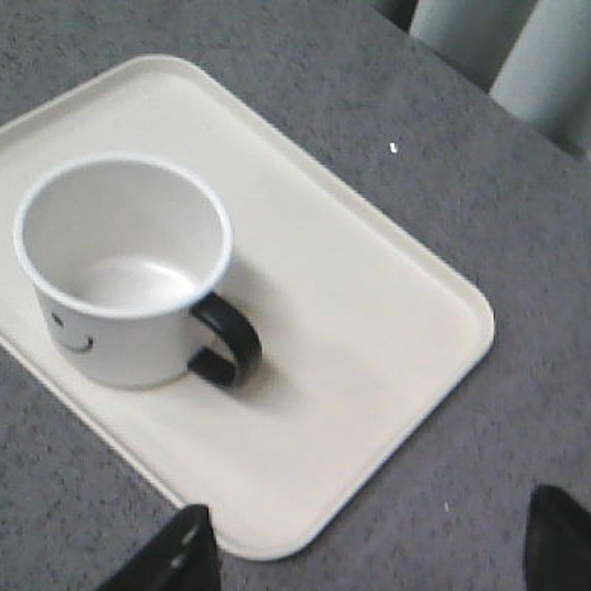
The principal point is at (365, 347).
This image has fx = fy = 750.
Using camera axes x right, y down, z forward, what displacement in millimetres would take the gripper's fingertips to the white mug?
(-137, -94, 295)

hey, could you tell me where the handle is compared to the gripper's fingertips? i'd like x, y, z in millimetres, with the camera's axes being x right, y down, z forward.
(-76, -19, 275)

